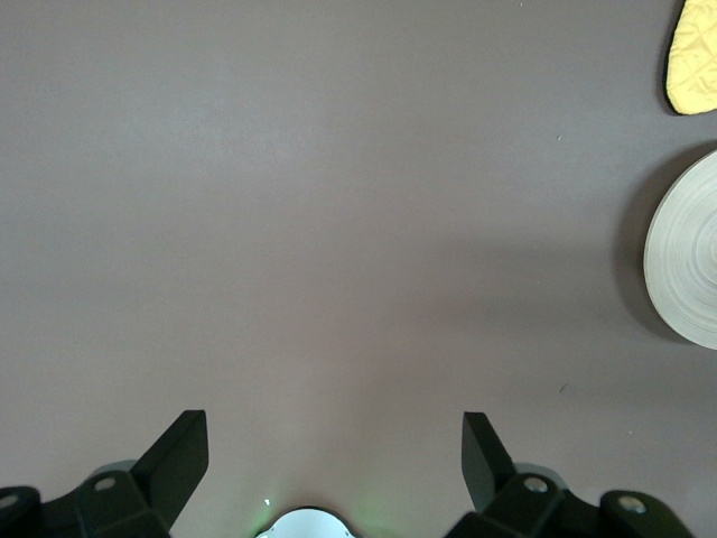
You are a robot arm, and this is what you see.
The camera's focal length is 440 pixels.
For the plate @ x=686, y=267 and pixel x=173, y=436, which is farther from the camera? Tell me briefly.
As for the plate @ x=686, y=267 and pixel x=173, y=436, the farther away is the plate @ x=686, y=267.
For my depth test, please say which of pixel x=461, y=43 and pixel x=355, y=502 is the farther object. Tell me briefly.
Of pixel x=461, y=43 and pixel x=355, y=502, the one with the larger depth is pixel x=355, y=502.
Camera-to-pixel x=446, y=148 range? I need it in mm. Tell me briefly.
The distance between the lens and pixel x=446, y=148 is 606 millimetres.
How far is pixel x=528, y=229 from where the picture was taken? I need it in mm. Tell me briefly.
The distance between the lens and pixel x=528, y=229 is 628 millimetres.
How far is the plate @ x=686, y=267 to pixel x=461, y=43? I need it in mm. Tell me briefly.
distance from the plate @ x=686, y=267 to pixel x=461, y=43 is roughly 449 millimetres
